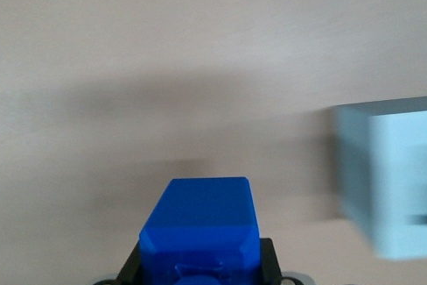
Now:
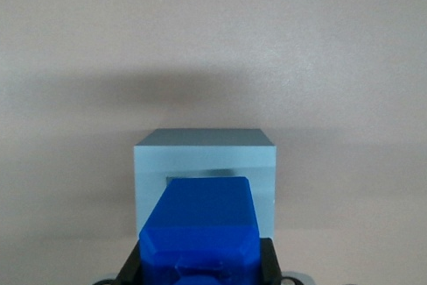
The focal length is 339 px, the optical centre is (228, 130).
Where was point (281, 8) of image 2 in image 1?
out of view
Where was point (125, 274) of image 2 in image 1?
on the gripper
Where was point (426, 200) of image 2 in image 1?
out of view
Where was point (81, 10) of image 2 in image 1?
out of view
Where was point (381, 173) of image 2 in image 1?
out of view
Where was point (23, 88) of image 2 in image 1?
[188, 78]
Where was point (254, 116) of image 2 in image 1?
out of view
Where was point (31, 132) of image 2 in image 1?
[198, 125]
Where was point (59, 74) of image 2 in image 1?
[226, 61]
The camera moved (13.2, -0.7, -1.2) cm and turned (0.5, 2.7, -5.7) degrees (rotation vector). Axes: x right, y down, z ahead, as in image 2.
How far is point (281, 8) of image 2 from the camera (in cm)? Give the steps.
Same point in image 1: out of view, so can't triangulate
Depth ≈ 27.9 cm
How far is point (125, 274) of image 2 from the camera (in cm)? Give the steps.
Same point in image 1: it moves with the camera, so can't triangulate
Depth ≈ 11.7 cm
